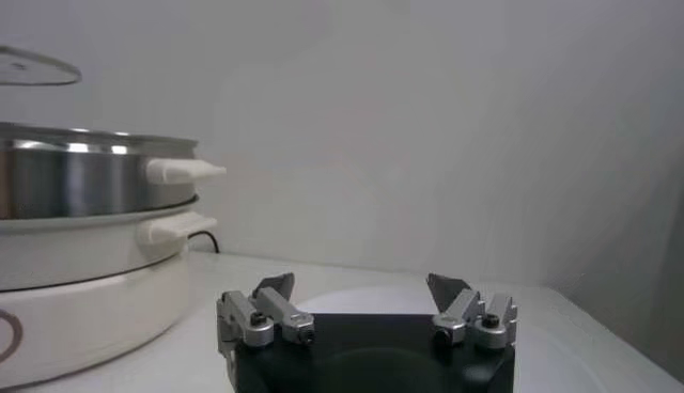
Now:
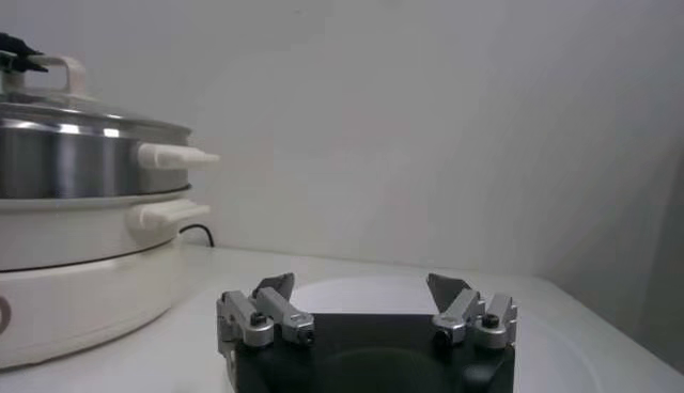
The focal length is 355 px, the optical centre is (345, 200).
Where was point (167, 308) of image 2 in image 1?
[174, 320]
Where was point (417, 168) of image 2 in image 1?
[422, 175]
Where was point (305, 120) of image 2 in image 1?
[310, 127]
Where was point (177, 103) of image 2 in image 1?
[182, 110]
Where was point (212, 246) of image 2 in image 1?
[217, 252]
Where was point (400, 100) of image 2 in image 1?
[405, 108]
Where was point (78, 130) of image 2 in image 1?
[86, 149]
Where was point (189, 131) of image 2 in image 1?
[195, 143]
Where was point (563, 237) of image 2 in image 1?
[569, 245]
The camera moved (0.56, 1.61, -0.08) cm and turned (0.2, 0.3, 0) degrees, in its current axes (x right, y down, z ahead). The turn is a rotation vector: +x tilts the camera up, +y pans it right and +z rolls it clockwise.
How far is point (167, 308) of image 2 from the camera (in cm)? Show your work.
Match in image 1: (174, 320)
Lens distortion: small
Without the rotation = (174, 320) rotated by (-0.2, -0.3, 0) degrees = (171, 322)
Shift in y = 322 - 308 = 14 px
Pixels from centre = 322 - 200 = 122 px
Depth = (focal length · move down - pixels from centre · move ahead) / shift = (355 · 1.61 - 122 · (-0.08)) / 14 = (571.55 - (-9.76)) / 14 = 581.31 / 14 = 41.5 cm
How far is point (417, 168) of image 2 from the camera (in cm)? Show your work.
Match in image 1: (422, 175)
Lens distortion: small
Without the rotation = (422, 175) rotated by (-0.2, -0.3, 0) degrees = (420, 176)
Shift in y = 176 - 168 = 8 px, too small to triangulate
Estimated depth ≈ 65.7 cm
